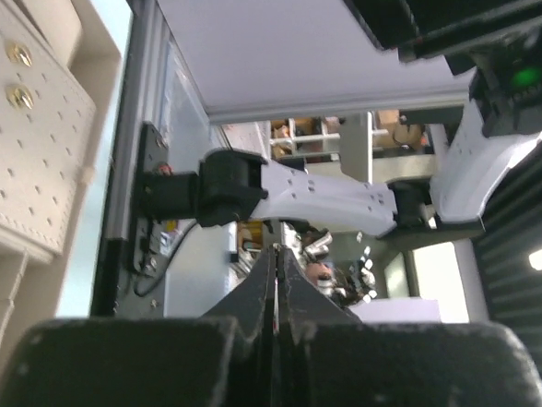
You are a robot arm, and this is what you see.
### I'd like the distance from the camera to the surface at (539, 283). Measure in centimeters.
295.5

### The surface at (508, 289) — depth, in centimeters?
331.9

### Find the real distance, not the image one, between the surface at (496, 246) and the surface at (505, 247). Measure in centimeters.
12.5

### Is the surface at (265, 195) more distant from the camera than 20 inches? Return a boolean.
false

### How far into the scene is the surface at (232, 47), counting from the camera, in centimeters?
65.7

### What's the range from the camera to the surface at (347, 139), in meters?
1.127

